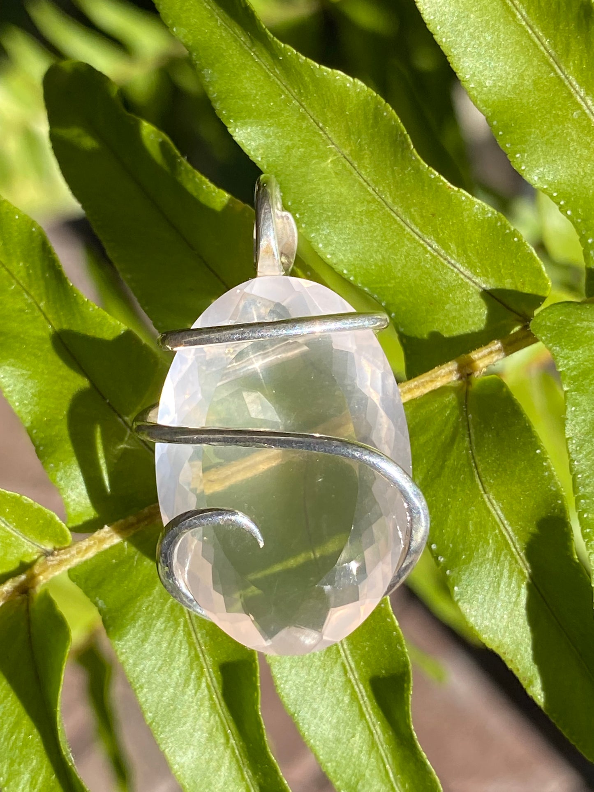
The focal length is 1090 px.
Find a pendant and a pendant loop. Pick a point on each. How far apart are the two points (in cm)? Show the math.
Pendant: at (283, 457), depth ~ 9.0 cm
Pendant loop: at (272, 229), depth ~ 9.6 cm
Gap across the image ~ 2.0 cm
Depth gap = 9.6 - 9.0 = 0.6 cm
Straight-line distance = sqrt(gap across the image**2 + depth gap**2) = sqrt(2.0**2 + 0.6**2) = 2.1 cm
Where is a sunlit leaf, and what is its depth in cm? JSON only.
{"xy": [147, 200], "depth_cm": 11.3}
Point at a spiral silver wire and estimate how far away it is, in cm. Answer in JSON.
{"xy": [175, 340], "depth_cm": 8.9}
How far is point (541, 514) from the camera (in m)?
0.103
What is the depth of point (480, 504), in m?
0.104
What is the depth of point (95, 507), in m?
0.106
